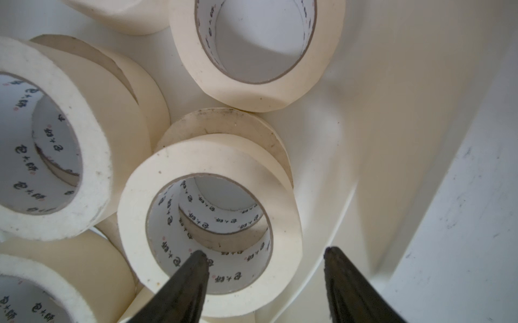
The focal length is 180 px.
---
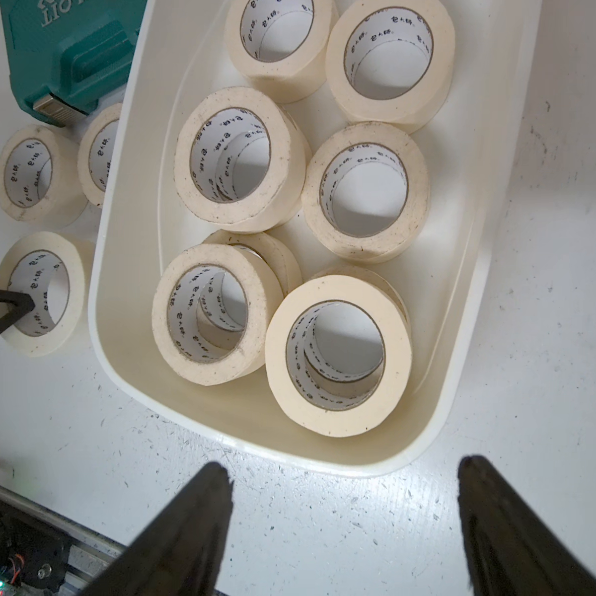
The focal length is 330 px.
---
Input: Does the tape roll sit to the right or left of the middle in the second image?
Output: right
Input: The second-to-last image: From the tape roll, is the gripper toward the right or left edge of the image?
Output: right
